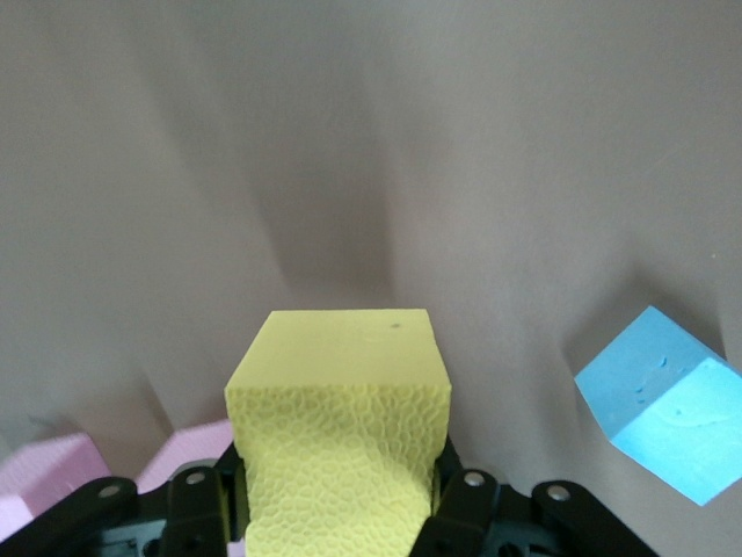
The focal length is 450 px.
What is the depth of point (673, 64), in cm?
21.1
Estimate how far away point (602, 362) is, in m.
0.255
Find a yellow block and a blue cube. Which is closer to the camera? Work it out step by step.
Yellow block: at (339, 395), depth ≈ 12.0 cm
Blue cube: at (663, 397), depth ≈ 20.3 cm
Compare the depths: 12.0 < 20.3
Answer: yellow block
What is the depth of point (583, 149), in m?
0.227
